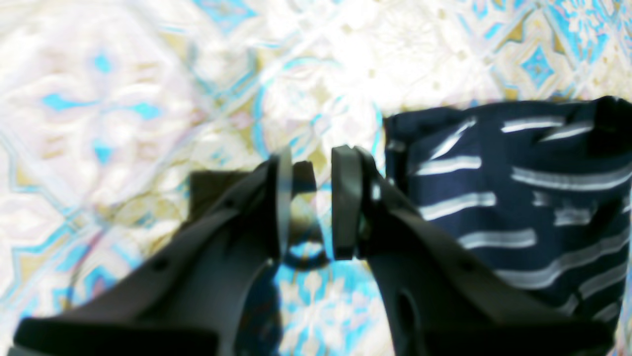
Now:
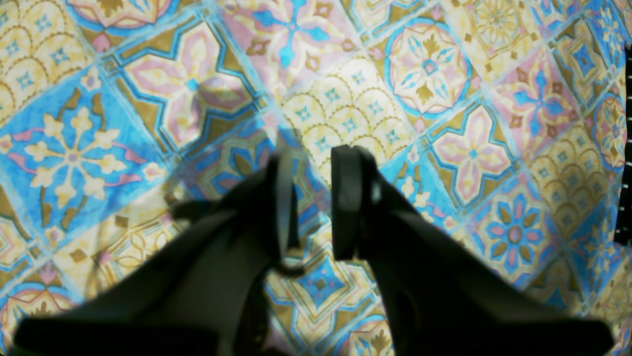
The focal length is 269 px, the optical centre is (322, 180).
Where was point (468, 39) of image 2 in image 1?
[371, 76]
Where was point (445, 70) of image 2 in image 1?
[341, 126]
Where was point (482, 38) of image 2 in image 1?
[391, 70]
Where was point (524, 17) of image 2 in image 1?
[446, 31]
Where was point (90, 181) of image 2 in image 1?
out of view
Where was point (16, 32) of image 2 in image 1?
out of view
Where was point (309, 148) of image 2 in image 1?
hidden
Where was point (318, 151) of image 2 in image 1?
hidden
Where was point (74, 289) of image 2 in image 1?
out of view
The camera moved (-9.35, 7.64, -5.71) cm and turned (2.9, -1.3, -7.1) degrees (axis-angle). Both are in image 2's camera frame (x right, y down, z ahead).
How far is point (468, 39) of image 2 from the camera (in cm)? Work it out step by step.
Match in image 1: (371, 76)
Lens distortion: small
With the camera's turn undone = (371, 76) rotated by (-2.9, 1.3, 7.1) degrees = (388, 98)
Parallax in x = 388 − 468 = -80 px
Pixels from centre = 388 − 322 = 66 px
Depth = (focal length × move right − pixels from centre × move ahead) / parallax = (269 × (-9.35) − 66 × (-5.71)) / (-80) = (-2515.15 − (-376.86)) / (-80) = -2138.29 / (-80) = 26.7 cm
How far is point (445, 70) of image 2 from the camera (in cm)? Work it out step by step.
Match in image 1: (341, 126)
Lens distortion: small
With the camera's turn undone = (341, 126) rotated by (-2.9, 1.3, 7.1) degrees = (353, 143)
Parallax in x = 353 − 445 = -92 px
Pixels from centre = 353 − 322 = 31 px
Depth = (focal length × move right − pixels from centre × move ahead) / parallax = (269 × (-9.35) − 31 × (-5.71)) / (-92) = (-2515.15 − (-177.01)) / (-92) = -2338.14 / (-92) = 25.4 cm
